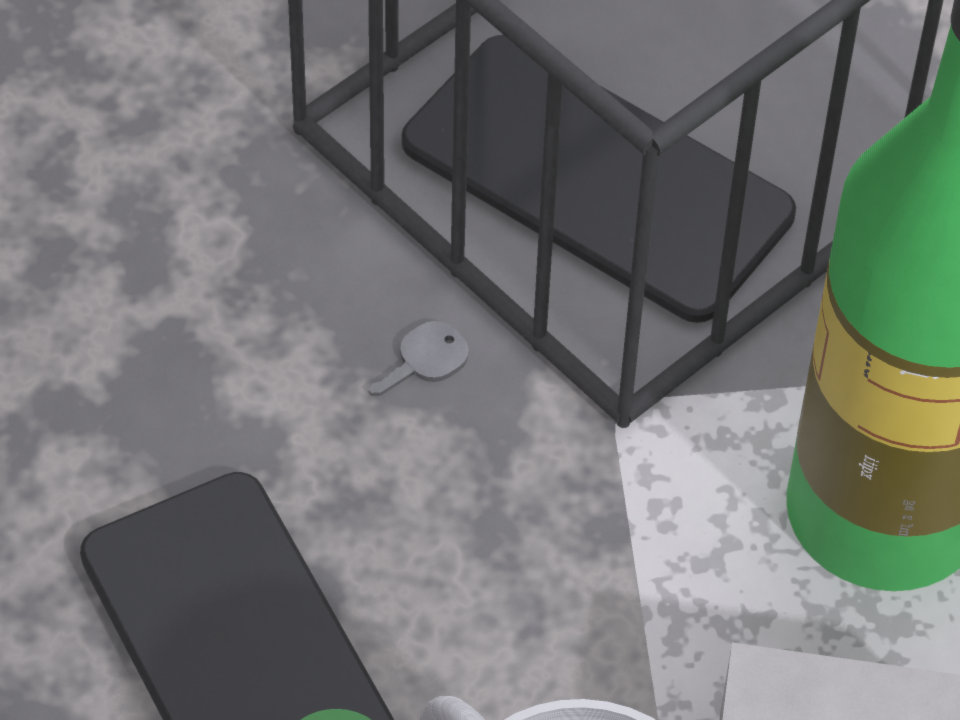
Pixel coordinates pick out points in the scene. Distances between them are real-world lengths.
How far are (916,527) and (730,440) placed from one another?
0.101 m

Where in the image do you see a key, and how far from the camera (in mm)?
[427, 356], 1270 mm

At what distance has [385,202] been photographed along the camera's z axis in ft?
4.281

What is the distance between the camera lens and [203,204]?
4.309 ft

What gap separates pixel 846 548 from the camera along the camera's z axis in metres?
1.203

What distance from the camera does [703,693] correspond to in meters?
1.192

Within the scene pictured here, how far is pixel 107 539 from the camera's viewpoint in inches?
47.83

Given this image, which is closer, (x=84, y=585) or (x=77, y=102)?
(x=84, y=585)

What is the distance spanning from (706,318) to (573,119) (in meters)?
0.108

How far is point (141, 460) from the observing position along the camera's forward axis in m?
1.244

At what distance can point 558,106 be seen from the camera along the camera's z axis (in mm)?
1149

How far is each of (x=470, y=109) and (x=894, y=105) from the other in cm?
17.6

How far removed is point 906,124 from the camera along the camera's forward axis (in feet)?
3.470

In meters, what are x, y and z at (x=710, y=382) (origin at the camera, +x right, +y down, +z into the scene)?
(0.090, 0.009, 1.270)

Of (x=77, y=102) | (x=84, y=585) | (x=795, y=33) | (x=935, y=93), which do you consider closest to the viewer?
(x=935, y=93)

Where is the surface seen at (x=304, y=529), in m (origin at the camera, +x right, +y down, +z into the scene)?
(-0.066, 0.064, 1.229)

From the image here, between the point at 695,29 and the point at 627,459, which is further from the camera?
the point at 695,29

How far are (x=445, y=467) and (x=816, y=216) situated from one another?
0.567ft
